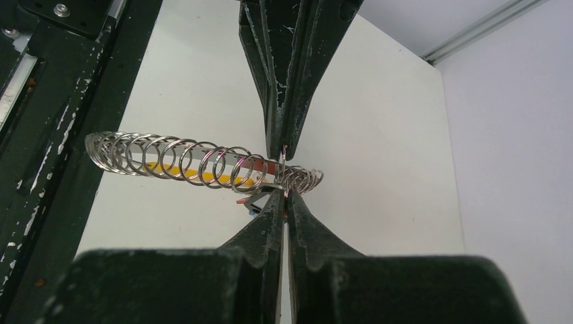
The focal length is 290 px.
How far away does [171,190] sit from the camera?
0.339 m

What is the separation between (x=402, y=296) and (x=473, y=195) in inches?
29.64

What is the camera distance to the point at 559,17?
1.988 ft

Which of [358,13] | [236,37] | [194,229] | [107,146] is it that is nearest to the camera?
[107,146]

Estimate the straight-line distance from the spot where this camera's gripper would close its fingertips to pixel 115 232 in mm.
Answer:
237

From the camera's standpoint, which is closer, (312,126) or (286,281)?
(286,281)

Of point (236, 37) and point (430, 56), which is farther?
point (430, 56)

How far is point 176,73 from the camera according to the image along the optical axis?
0.383m

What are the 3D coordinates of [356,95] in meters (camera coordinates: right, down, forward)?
(0.134, -0.133, 0.580)

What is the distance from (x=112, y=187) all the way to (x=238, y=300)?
329 mm

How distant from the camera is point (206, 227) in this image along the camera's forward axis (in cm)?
35.0

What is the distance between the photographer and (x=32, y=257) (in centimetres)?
26.2

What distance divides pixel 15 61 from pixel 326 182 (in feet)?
1.328

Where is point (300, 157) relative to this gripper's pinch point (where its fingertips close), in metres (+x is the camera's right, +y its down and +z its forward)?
(0.020, -0.024, 0.310)

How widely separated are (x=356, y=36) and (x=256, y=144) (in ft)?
1.254

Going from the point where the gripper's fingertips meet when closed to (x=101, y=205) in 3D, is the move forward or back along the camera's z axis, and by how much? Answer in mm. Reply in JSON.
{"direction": "forward", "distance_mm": 147}

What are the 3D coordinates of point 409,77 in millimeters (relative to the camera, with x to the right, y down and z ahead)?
(298, -210, 714)

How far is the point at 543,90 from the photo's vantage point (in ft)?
1.944

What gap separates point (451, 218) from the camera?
64.8 cm

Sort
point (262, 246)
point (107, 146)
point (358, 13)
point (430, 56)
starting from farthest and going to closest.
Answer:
point (430, 56)
point (358, 13)
point (107, 146)
point (262, 246)

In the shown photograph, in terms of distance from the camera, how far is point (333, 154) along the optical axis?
500mm

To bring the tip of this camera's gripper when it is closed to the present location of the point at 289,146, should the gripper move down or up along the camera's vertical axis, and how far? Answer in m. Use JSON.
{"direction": "up", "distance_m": 0.025}

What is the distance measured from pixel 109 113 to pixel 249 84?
0.641ft

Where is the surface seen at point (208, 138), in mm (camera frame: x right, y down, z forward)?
(-106, -32, 382)

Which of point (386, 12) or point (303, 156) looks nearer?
point (303, 156)

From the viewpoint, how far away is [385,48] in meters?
0.690

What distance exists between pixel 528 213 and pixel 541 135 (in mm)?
160
